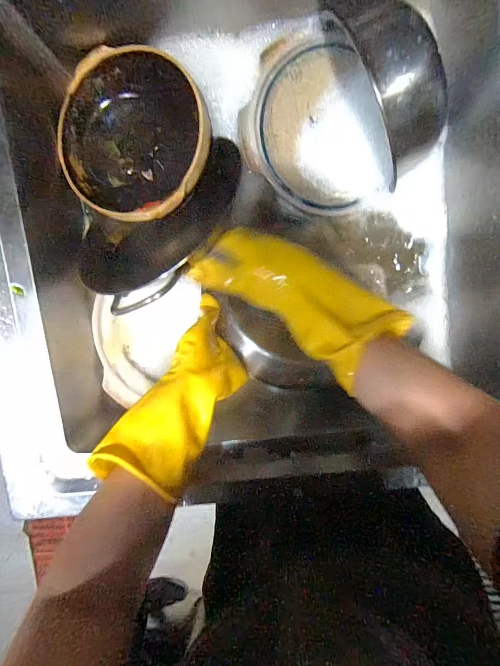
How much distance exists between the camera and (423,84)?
0.354 metres

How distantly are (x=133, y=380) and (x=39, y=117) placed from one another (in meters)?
0.362

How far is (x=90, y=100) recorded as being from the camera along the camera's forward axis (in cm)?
44.6

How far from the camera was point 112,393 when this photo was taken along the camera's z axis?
0.475m

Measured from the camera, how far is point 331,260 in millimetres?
471

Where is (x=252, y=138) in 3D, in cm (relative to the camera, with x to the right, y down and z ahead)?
(0.3, -25.6, 42.8)

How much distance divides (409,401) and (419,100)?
33.6cm

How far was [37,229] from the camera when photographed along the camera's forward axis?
37.3 cm

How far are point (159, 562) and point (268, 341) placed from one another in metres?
0.251

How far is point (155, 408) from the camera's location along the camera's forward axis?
1.055ft

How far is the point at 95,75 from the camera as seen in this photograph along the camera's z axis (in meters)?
0.437

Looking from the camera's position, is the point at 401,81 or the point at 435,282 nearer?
the point at 401,81

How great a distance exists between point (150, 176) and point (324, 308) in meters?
0.326

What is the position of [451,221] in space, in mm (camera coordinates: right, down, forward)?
(270, -149, 437)

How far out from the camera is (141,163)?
0.463 metres

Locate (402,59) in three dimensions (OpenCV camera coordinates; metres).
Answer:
(0.161, -0.287, 0.342)

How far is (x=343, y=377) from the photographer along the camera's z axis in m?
0.311

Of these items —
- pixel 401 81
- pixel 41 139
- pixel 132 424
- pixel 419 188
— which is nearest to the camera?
pixel 132 424

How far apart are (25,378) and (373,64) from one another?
1.664 feet

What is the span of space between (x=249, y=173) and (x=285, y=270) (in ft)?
0.577

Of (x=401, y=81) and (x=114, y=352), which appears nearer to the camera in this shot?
(x=401, y=81)

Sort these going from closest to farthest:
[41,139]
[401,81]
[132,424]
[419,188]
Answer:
[132,424] < [401,81] < [41,139] < [419,188]
